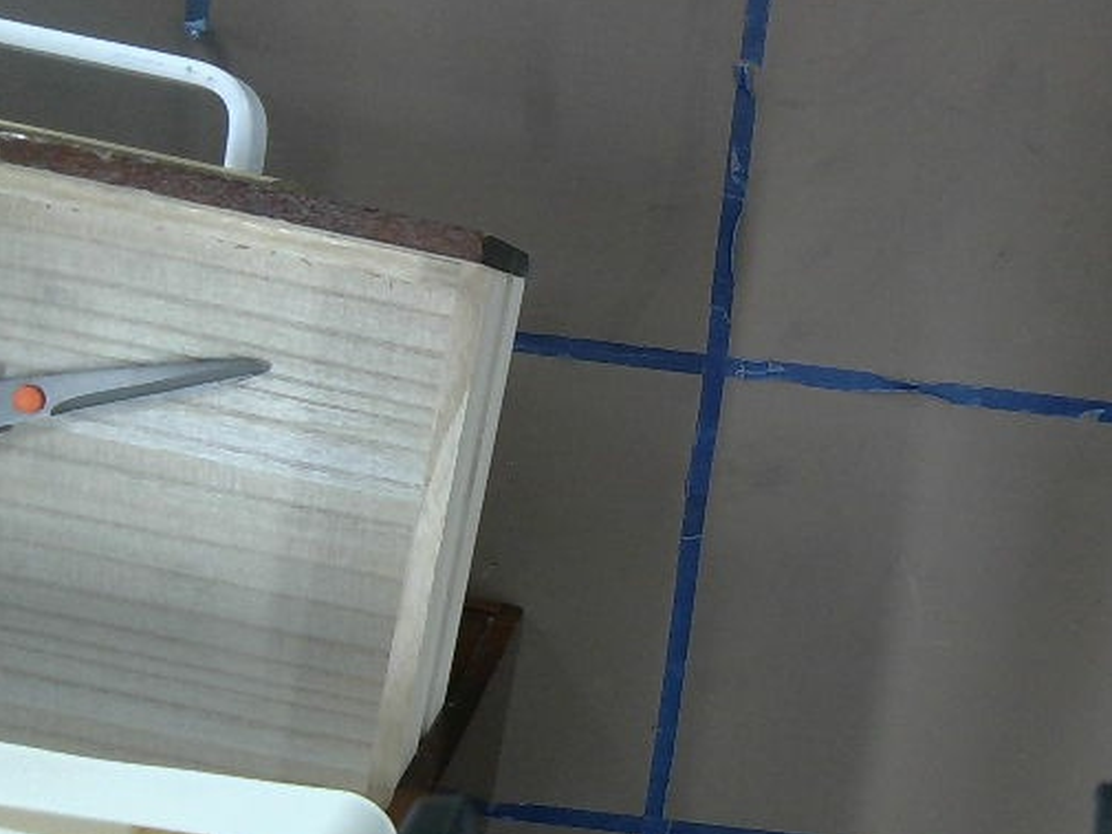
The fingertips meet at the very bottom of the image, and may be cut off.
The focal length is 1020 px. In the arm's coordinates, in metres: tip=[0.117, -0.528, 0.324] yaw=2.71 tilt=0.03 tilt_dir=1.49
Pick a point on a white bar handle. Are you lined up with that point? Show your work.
White bar handle: pixel (247, 130)
Spot straight below the gripper: (726, 478)
Offset right in the picture ≈ -0.150 m
Offset up in the picture ≈ 0.139 m
Picture right, in the arm's axes = (cos(yaw), sin(yaw)) = (cos(2.71), sin(2.71)) = (-0.908, 0.418)
Picture up, in the arm's axes = (-sin(yaw), cos(yaw)) = (-0.418, -0.908)
Move = offset right × picture right + offset up × picture up = -0.150 × (-0.908, 0.418) + 0.139 × (-0.418, -0.908) = (0.078, -0.189) m
Goal = tip + move = (0.117, -0.528) + (0.078, -0.189) = (0.195, -0.717) m
Distance to move = √(0.078² + (-0.189)²) = 0.204 m
Lined up (within 0.02 m)? 0.204 ≥ 0.02, so no
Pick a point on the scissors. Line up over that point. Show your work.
Scissors: pixel (27, 399)
Spot straight below the gripper: (726, 478)
Offset right in the picture ≈ -0.252 m
Offset up in the picture ≈ 0.055 m
Picture right, in the arm's axes = (cos(yaw), sin(yaw)) = (cos(2.71), sin(2.71)) = (-0.908, 0.418)
Picture up, in the arm's axes = (-sin(yaw), cos(yaw)) = (-0.418, -0.908)
Move = offset right × picture right + offset up × picture up = -0.252 × (-0.908, 0.418) + 0.055 × (-0.418, -0.908) = (0.206, -0.155) m
Goal = tip + move = (0.117, -0.528) + (0.206, -0.155) = (0.323, -0.683) m
Distance to move = √(0.206² + (-0.155)²) = 0.258 m
Lined up before moving (within 0.02 m)? 0.258 ≥ 0.02, so no
